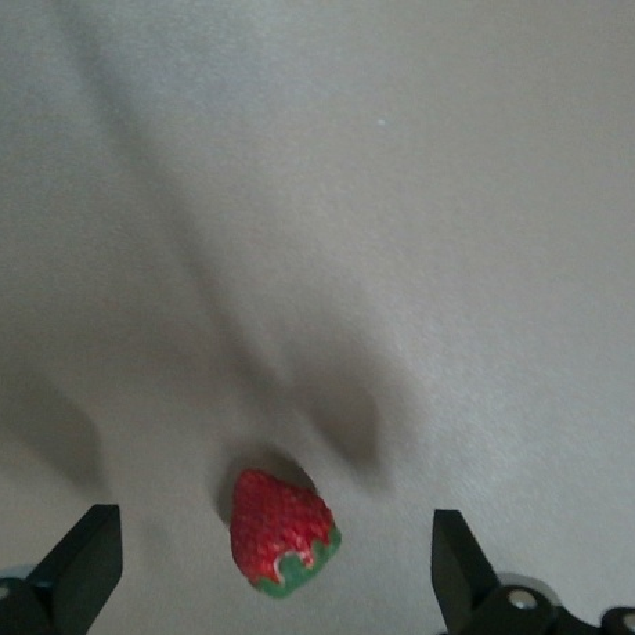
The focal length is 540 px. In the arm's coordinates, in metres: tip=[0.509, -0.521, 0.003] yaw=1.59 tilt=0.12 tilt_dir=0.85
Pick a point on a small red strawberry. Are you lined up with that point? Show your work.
Small red strawberry: at (281, 534)
Where the gripper would land: (277, 540)
Offset right in the image ~ 0.000 m
Offset up in the image ~ 0.007 m
Image right, in the arm's axes = (cos(yaw), sin(yaw)) = (cos(1.59), sin(1.59)) = (-0.019, 1.000)
Image up, in the arm's axes = (-sin(yaw), cos(yaw)) = (-1.000, -0.019)
Move = offset right * image right + offset up * image up = 0.000 * (-0.019, 1.000) + 0.007 * (-1.000, -0.019) = (-0.007, 0.000) m
Goal = tip + move = (0.509, -0.521) + (-0.007, 0.000) = (0.502, -0.521) m
Distance to move = sqrt((-0.007)**2 + 0.000**2) = 0.007 m
Lined up (within 0.02 m)? 0.007 < 0.02, so yes
